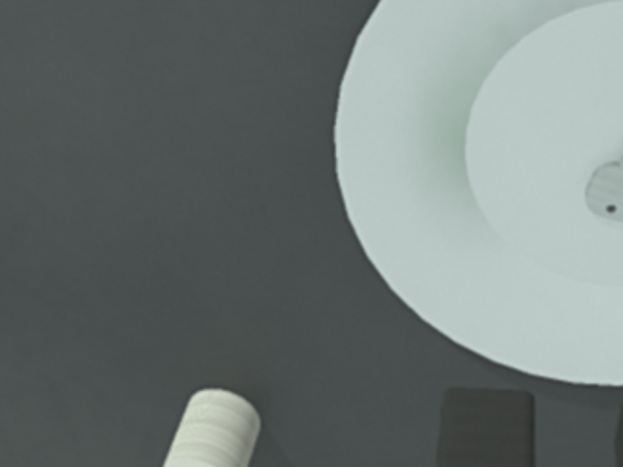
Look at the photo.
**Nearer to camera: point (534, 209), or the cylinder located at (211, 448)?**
point (534, 209)

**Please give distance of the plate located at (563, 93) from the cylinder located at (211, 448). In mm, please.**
235

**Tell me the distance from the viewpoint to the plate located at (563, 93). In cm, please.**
27.6

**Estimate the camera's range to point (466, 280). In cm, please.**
32.6

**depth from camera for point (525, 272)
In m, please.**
0.323

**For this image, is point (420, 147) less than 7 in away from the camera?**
no

